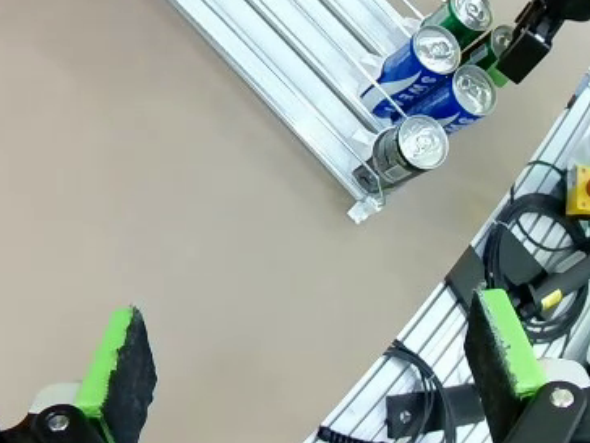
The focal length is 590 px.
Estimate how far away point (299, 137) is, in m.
0.63
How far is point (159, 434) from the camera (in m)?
0.52
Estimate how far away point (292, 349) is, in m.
0.57
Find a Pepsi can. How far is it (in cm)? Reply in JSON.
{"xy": [423, 62], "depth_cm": 53.0}
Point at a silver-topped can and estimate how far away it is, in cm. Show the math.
Location: (410, 150)
Endpoints: (389, 128), (410, 177)
Apparent size = sqrt((410 - 389)^2 + (177 - 128)^2) = 53 px
Real size ≈ 5.0 cm
Depth = focal length * real size / apparent size = 590 * 5.0 / 53 = 55.7 cm
